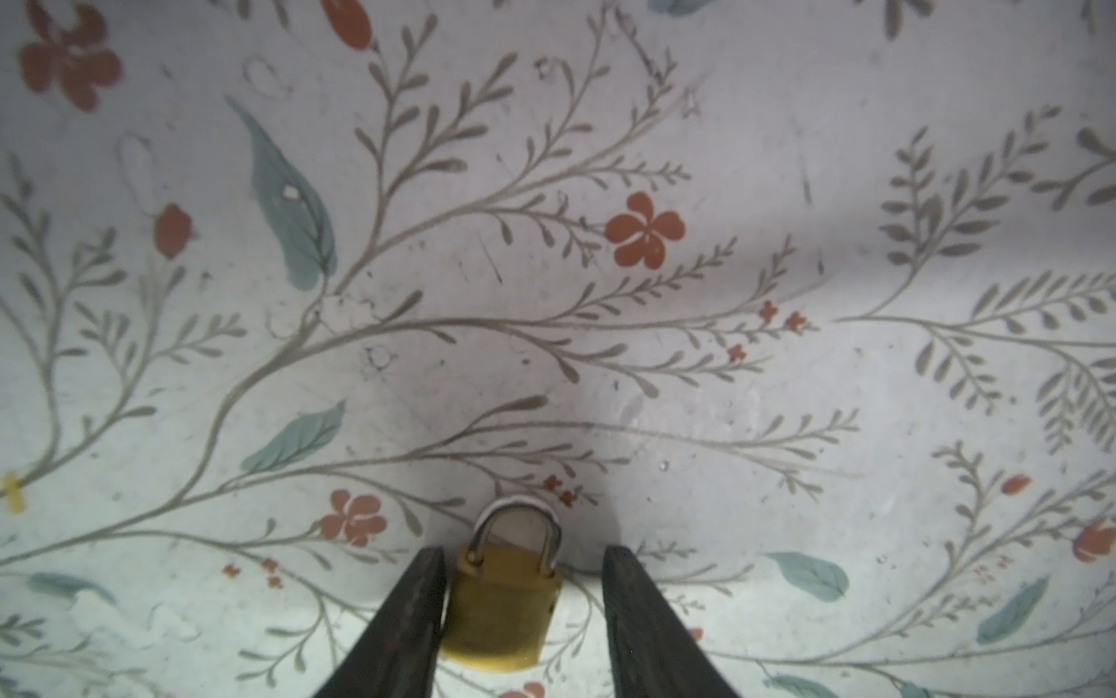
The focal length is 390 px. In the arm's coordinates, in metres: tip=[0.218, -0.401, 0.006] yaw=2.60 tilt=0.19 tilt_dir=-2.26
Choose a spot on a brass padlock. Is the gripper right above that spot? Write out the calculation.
Brass padlock: pixel (505, 587)
Where the gripper would land: (522, 570)
Offset right in the picture ~ -0.004 m
Offset up in the picture ~ 0.002 m
Picture right, in the arm's axes = (cos(yaw), sin(yaw)) = (cos(2.60), sin(2.60)) = (-0.857, 0.516)
Picture up, in the arm's axes = (-sin(yaw), cos(yaw)) = (-0.516, -0.857)
Move = offset right * picture right + offset up * picture up = -0.004 * (-0.857, 0.516) + 0.002 * (-0.516, -0.857) = (0.002, -0.004) m
Goal = tip + move = (0.218, -0.401) + (0.002, -0.004) = (0.220, -0.405) m
Distance to move = sqrt(0.002**2 + (-0.004)**2) = 0.004 m
Lined up (within 0.02 m)? 0.004 < 0.02, so yes
